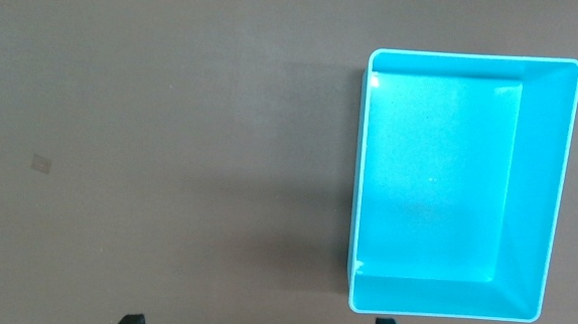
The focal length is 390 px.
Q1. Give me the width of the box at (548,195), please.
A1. 9.7 inches.

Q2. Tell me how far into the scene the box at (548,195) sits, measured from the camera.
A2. 18.6 inches.

